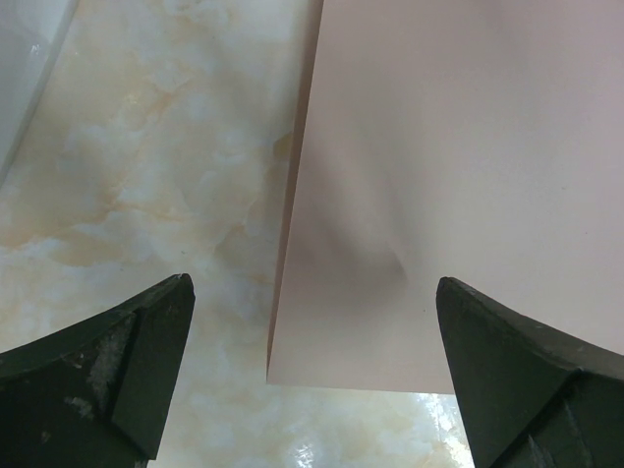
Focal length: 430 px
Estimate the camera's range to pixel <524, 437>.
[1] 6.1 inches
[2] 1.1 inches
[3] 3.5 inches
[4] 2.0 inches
3
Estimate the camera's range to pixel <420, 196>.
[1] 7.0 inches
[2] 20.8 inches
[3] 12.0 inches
1
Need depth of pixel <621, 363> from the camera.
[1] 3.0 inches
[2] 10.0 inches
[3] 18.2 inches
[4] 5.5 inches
1
